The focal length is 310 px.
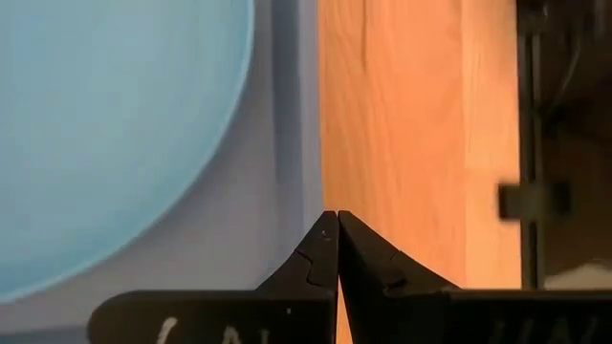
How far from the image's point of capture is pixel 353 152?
18.6cm

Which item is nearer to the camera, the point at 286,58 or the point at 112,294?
the point at 112,294

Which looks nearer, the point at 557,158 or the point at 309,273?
the point at 309,273

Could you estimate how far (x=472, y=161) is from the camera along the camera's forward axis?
0.205 meters

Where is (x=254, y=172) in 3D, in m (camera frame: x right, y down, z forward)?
(-0.030, -0.002, 0.172)

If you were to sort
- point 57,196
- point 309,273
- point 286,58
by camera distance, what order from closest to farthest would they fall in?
point 309,273
point 57,196
point 286,58

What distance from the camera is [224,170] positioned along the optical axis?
168 mm

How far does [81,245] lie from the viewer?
0.147m

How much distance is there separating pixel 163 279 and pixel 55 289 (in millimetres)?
47

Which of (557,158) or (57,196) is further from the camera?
(557,158)

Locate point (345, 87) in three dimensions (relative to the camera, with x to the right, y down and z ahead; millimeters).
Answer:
(23, -54, 189)

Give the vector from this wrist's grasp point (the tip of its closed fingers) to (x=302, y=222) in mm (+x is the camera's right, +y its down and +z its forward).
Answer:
(-14, 7, 66)

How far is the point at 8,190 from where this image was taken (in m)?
0.144

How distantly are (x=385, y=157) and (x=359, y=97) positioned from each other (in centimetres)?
4.0

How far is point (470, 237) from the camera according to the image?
0.199 metres

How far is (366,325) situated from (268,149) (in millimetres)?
121

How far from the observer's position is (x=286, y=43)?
0.181 metres

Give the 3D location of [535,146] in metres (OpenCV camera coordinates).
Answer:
(0.159, -0.020, 0.216)

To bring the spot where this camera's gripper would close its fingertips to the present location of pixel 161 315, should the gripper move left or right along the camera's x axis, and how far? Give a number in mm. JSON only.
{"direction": "left", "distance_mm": 27}

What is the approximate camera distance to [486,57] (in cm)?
21.5

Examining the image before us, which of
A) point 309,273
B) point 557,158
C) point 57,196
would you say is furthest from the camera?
point 557,158

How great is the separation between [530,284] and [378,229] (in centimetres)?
11.8

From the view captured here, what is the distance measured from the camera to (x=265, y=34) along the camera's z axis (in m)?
0.179

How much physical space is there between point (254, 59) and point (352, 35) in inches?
2.51

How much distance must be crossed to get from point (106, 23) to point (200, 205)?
0.347ft

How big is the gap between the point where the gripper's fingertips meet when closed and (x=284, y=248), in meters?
0.070

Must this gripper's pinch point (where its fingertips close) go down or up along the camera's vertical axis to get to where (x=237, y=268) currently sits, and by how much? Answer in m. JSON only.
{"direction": "down", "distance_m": 0.031}
